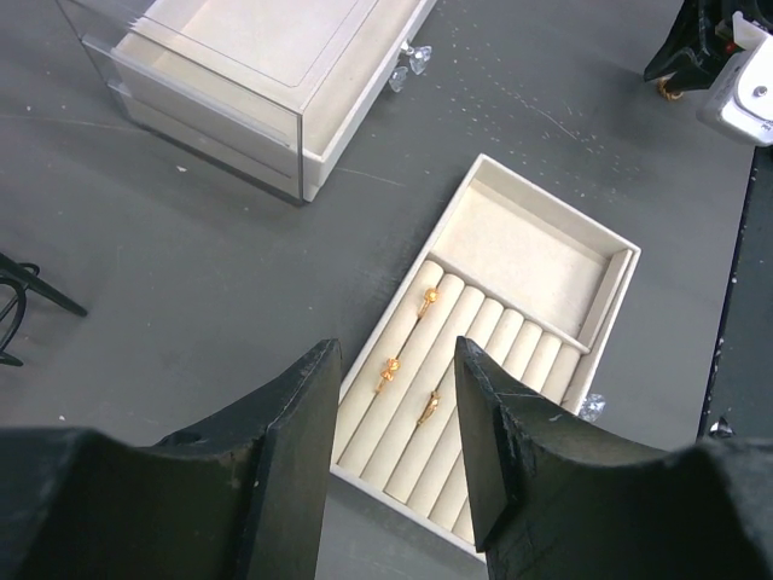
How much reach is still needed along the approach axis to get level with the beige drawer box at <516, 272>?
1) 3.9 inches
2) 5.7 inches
2)
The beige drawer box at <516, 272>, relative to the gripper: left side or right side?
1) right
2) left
1)
